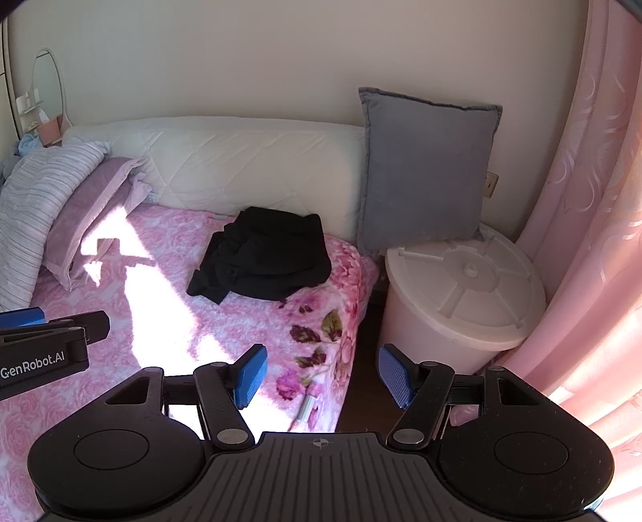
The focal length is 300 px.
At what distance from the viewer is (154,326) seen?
2.134 ft

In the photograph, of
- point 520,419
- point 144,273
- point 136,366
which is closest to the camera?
point 520,419

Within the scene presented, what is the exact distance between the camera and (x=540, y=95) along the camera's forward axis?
60.4 centimetres

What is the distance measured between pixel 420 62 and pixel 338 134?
1.143 ft

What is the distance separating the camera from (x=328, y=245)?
33.04 inches

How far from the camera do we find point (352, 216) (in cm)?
83.8

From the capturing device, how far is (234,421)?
62mm

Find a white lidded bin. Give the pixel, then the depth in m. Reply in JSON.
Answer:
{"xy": [462, 289], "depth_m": 0.751}

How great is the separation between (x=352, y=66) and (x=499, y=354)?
0.940 meters

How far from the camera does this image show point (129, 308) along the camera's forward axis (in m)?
0.679

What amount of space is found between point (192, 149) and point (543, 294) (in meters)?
1.202

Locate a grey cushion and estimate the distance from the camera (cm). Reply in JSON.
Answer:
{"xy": [425, 172], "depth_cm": 70.8}

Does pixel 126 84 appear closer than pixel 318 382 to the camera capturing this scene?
No

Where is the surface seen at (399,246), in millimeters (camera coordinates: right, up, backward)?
(216, 89, -827)

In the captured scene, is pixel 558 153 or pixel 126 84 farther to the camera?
pixel 126 84

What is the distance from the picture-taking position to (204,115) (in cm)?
94.0

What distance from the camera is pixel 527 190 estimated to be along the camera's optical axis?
2.747 feet

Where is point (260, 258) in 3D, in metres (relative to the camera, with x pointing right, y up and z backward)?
(-0.144, 0.044, -0.680)

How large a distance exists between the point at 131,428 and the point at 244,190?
0.887m
